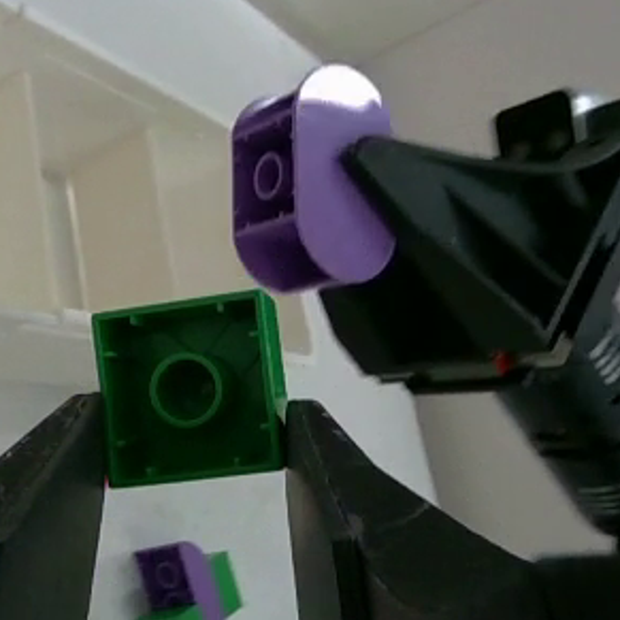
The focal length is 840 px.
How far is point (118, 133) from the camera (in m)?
0.445
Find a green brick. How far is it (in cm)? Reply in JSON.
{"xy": [190, 371], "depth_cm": 15.1}
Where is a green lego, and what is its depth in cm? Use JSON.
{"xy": [229, 595], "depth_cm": 44.4}
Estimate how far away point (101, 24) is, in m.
0.569
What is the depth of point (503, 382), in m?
0.273
